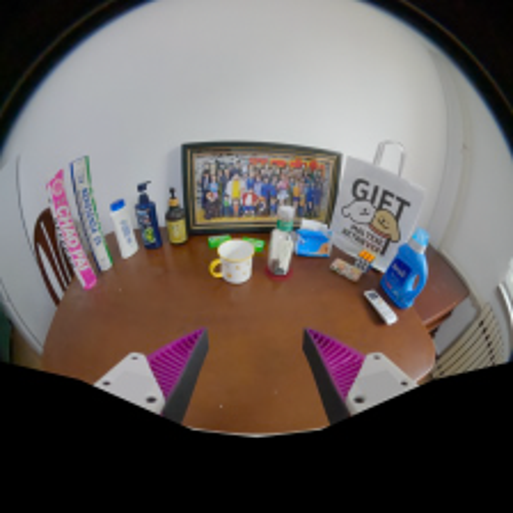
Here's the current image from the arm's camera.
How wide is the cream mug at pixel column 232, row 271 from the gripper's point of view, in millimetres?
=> 100 millimetres
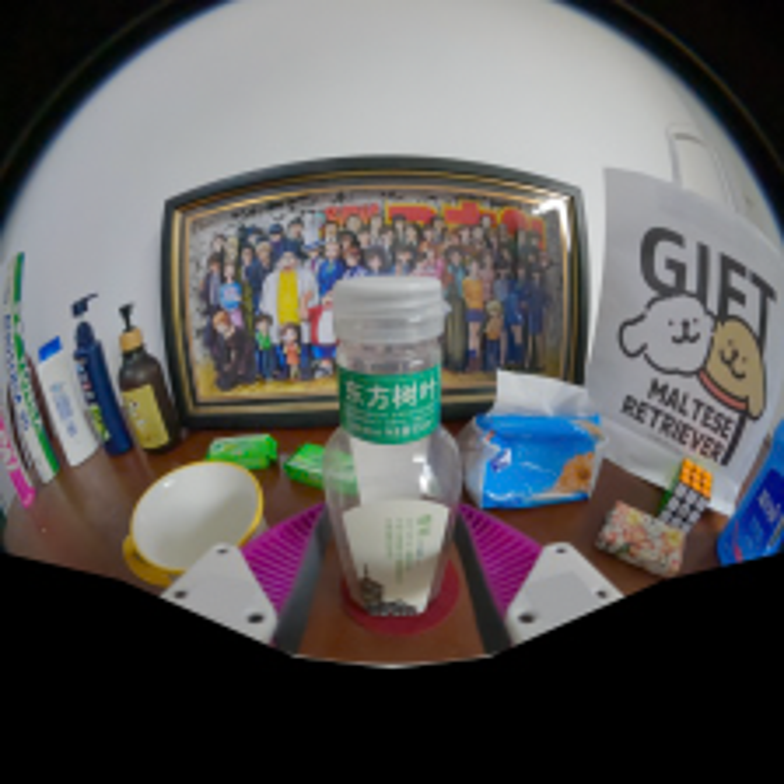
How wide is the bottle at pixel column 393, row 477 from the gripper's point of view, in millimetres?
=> 50 millimetres
